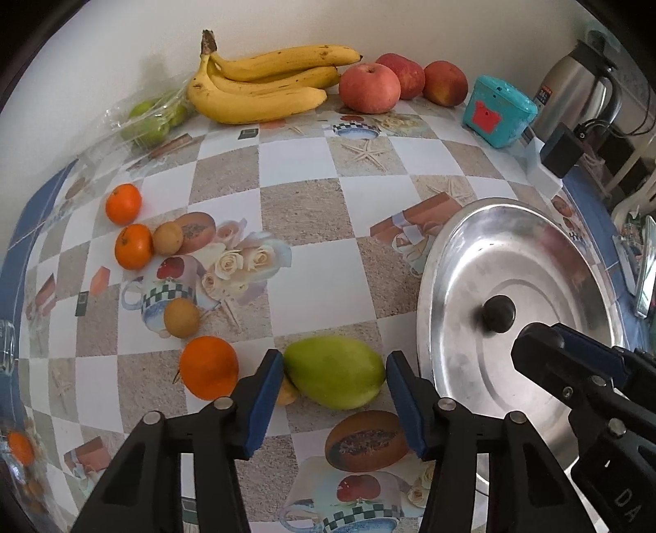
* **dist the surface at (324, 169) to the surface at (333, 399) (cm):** 18.1
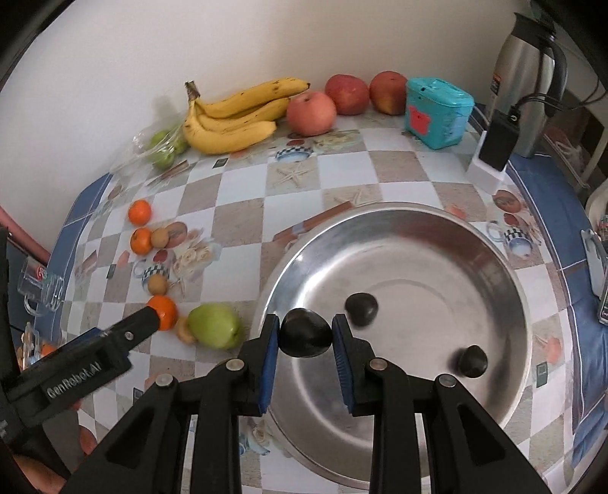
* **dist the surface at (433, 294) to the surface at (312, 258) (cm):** 11.3
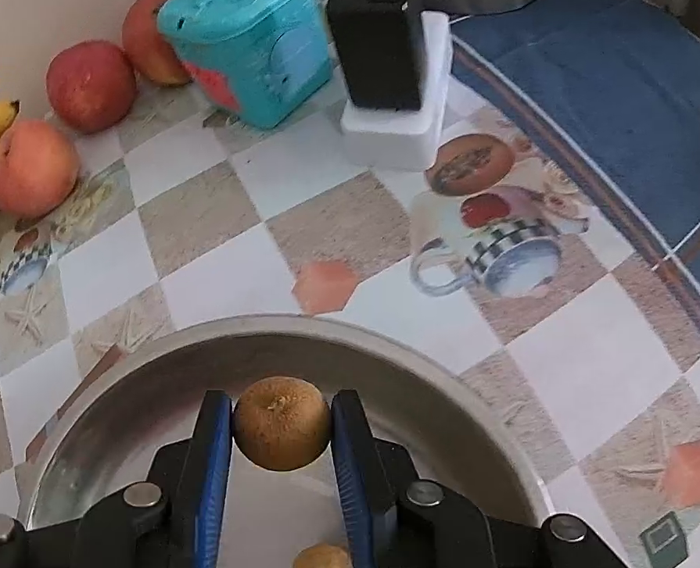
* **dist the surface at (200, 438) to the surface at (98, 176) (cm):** 28.1
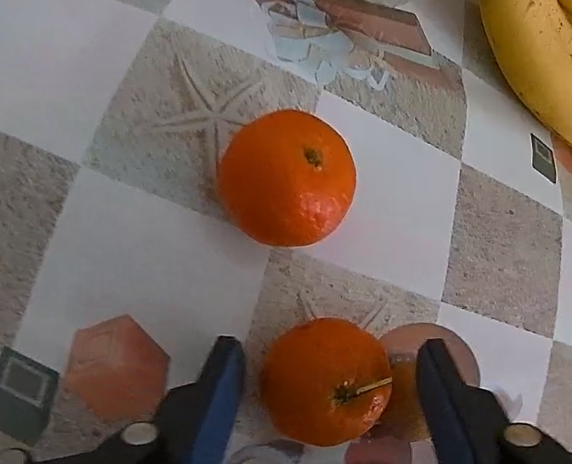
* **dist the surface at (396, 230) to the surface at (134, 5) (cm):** 12.9
